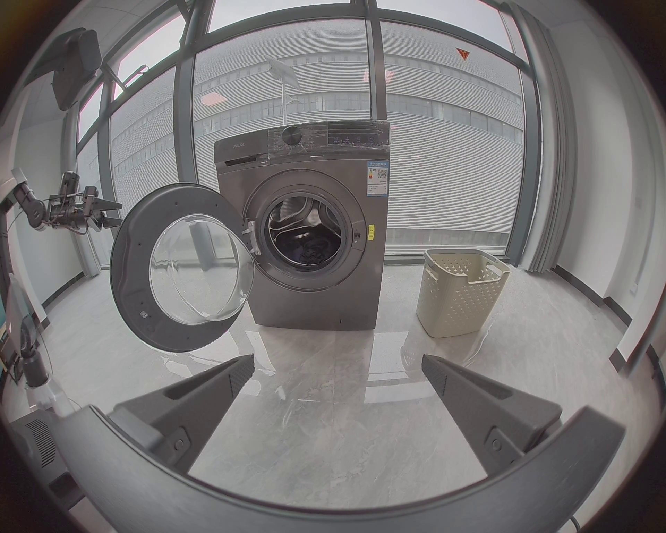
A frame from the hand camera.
camera-to-point at (219, 126) distance (mm): 1014
the point at (356, 373) compared to the point at (386, 265), nearer: point at (356, 373)
direct distance the point at (398, 175)–the point at (387, 290) (mm): 815
more distant: the point at (335, 426) or the point at (398, 175): point at (398, 175)
the point at (227, 121) depth estimate (mm): 1005
